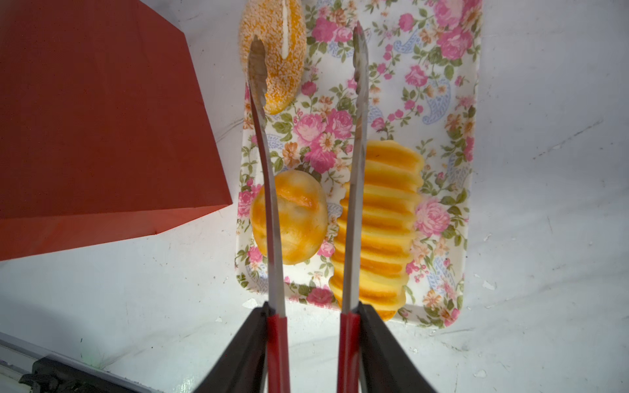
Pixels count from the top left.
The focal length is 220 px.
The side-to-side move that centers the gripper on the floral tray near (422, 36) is 0.103 m right.
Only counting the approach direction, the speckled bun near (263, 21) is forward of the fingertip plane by 0.166 m.
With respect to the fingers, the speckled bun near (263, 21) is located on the left.
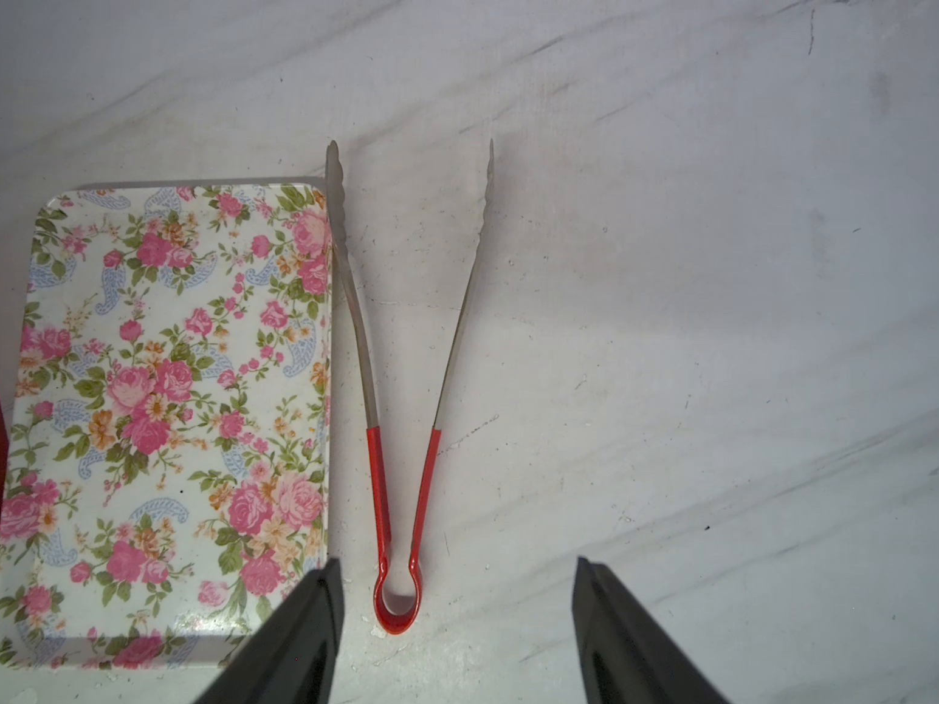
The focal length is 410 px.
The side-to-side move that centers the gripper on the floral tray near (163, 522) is 0.199 m left.
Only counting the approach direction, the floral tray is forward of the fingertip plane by 0.137 m.
